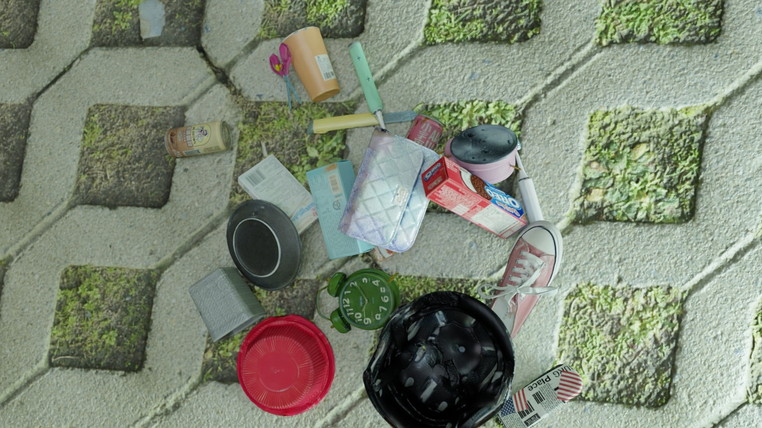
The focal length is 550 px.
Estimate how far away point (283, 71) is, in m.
1.022
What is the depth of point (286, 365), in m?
0.987
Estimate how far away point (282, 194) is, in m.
1.018
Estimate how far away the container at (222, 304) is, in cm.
102.5
